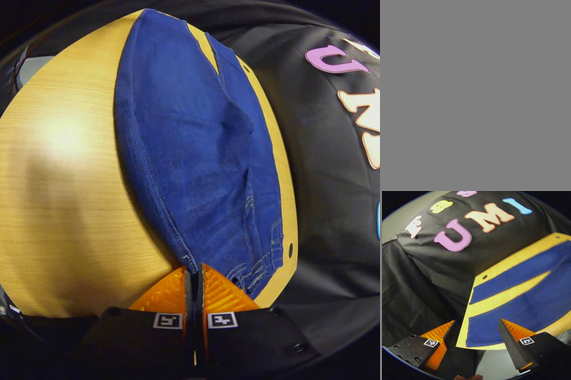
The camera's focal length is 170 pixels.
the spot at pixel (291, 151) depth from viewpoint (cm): 56.3
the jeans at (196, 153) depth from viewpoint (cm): 17.9
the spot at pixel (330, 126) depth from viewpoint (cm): 41.4
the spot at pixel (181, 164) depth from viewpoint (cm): 16.0
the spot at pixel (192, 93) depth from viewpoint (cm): 19.9
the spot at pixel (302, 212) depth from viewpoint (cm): 54.1
